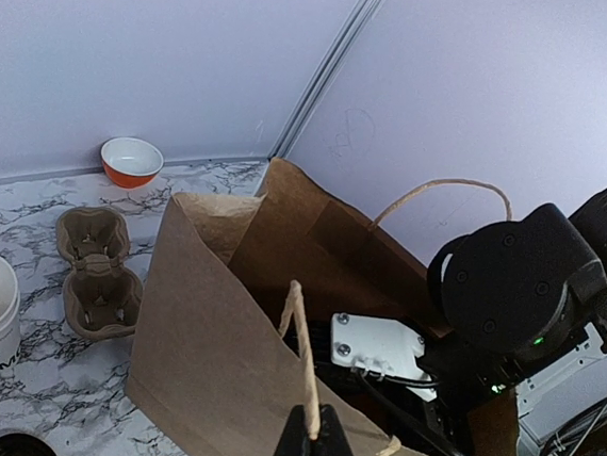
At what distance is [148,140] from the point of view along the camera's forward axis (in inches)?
26.18

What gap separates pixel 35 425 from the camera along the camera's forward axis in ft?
0.888

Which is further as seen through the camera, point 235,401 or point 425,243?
point 425,243

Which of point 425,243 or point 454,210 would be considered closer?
point 454,210

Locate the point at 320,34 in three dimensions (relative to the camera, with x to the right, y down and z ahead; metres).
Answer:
(0.036, -0.443, 0.746)

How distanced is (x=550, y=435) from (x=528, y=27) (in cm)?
87.3

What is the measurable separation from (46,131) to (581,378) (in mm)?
1123

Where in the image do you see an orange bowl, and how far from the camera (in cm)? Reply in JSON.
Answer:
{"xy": [130, 161], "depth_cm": 61.8}

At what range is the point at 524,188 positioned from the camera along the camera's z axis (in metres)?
0.602

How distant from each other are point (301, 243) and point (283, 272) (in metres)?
0.026

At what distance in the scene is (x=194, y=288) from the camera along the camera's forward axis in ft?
0.647

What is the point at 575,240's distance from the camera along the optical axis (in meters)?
0.116

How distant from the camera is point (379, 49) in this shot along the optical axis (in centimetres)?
74.6

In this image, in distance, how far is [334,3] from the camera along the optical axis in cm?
69.2

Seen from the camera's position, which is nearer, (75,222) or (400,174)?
(75,222)

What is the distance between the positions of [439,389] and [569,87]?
627 mm

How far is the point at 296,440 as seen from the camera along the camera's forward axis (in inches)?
2.85

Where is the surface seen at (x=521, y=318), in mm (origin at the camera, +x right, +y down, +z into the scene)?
(87, 36, 123)
